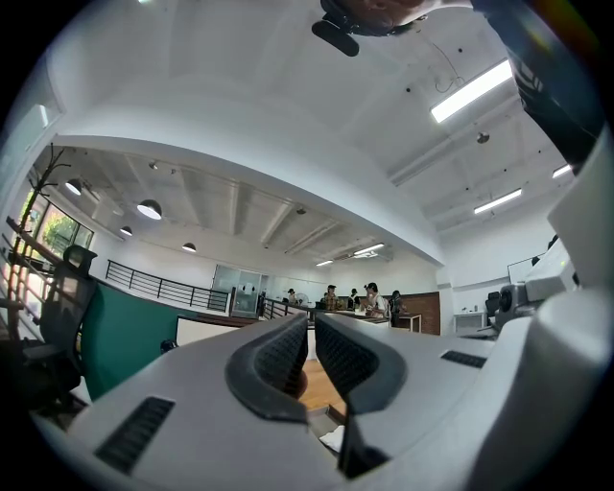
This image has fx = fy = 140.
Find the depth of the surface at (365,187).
190.2 centimetres
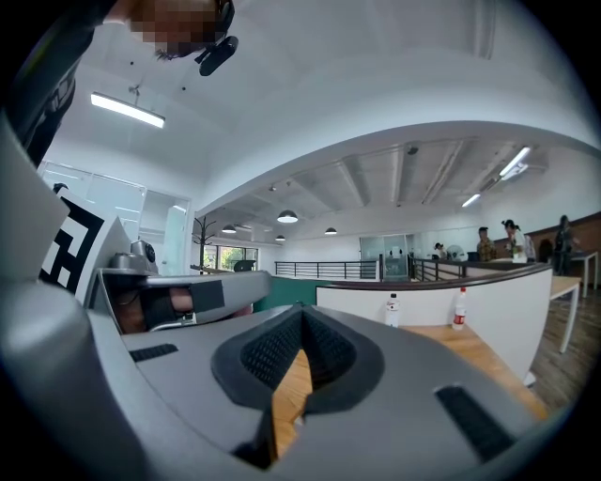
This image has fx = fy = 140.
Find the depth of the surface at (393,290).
72.5 centimetres
